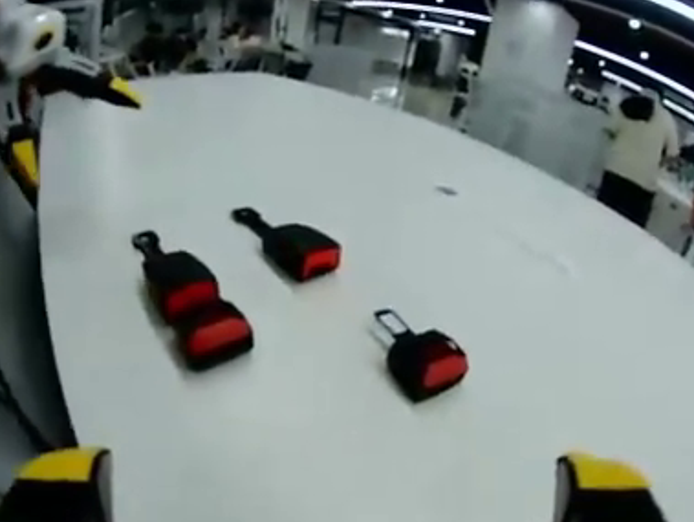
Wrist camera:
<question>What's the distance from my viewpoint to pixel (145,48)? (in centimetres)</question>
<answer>448 cm</answer>
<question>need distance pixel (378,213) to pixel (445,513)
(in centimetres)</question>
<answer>41 cm</answer>
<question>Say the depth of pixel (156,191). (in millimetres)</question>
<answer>485 mm</answer>
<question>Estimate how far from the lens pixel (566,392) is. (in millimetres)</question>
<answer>302 mm</answer>
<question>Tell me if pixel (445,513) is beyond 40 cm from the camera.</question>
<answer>Nope</answer>
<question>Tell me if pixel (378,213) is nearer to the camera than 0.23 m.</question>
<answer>Nope</answer>
